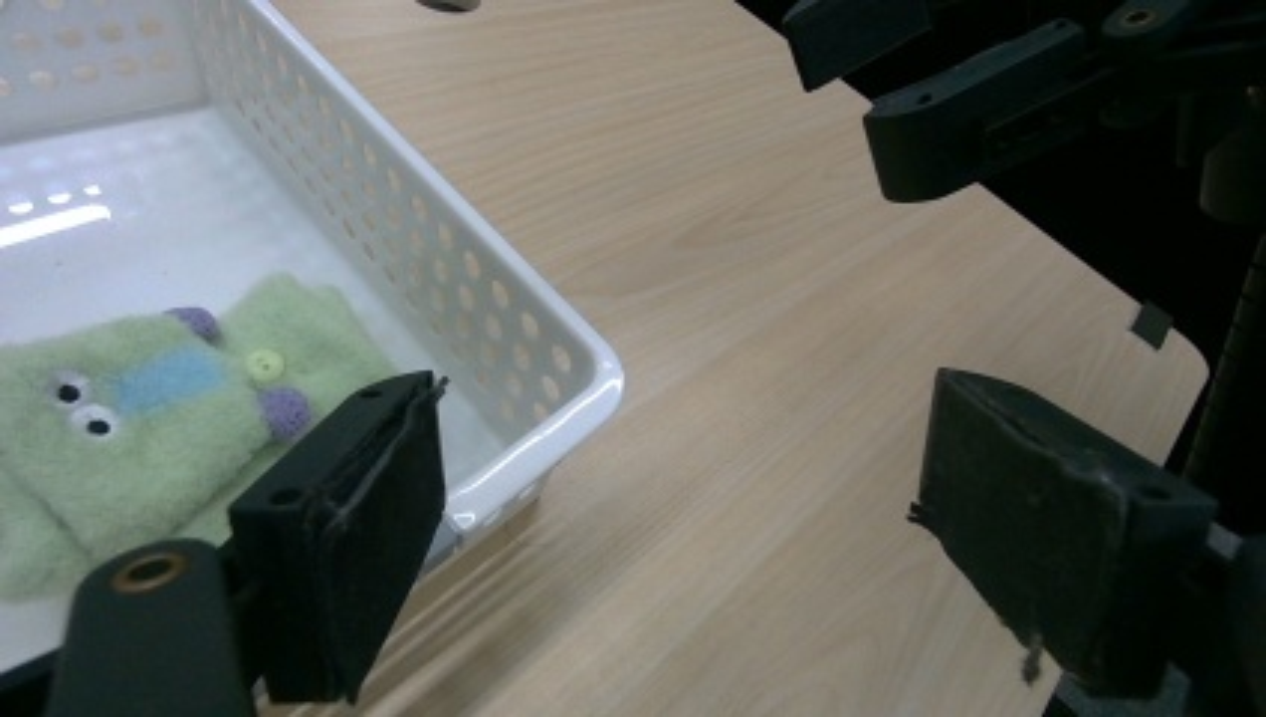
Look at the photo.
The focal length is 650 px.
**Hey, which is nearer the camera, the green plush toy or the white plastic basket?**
The green plush toy

